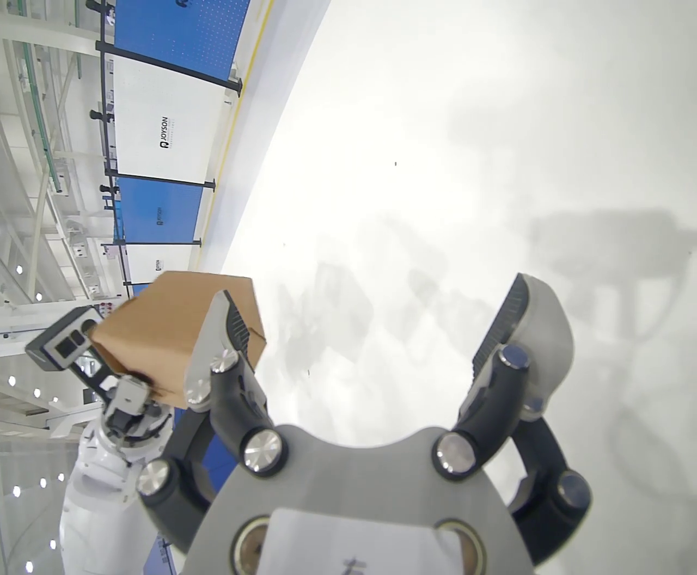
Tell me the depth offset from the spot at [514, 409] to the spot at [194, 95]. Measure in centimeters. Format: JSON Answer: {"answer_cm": 255.3}
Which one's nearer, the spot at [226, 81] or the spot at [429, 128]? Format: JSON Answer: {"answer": "spot at [429, 128]"}
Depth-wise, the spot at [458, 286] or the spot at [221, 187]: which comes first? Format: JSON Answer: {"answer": "spot at [458, 286]"}
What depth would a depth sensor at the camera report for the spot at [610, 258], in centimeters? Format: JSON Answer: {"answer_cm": 13.6}
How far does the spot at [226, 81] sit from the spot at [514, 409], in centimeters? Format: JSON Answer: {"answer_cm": 354.1}
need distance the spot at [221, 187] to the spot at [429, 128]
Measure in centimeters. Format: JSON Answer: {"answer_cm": 389.2}
